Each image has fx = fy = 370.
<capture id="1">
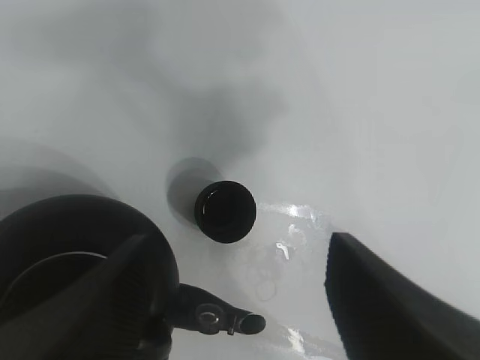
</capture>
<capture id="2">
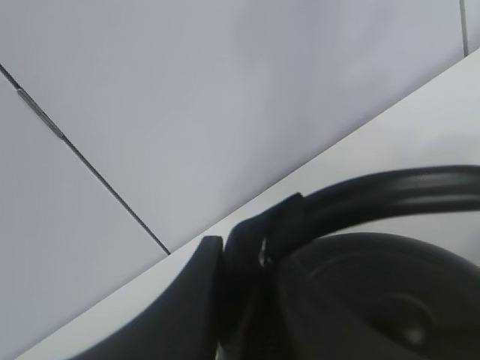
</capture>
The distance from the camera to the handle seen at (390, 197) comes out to 0.088 metres.
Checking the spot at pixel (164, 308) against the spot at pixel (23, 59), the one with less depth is the spot at pixel (164, 308).
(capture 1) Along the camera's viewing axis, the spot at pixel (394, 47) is 0.420 metres out.
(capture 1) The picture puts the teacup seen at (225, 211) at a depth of 0.305 metres.
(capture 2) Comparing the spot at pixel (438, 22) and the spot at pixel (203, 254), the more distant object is the spot at pixel (438, 22).
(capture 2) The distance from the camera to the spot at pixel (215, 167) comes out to 0.361 metres.
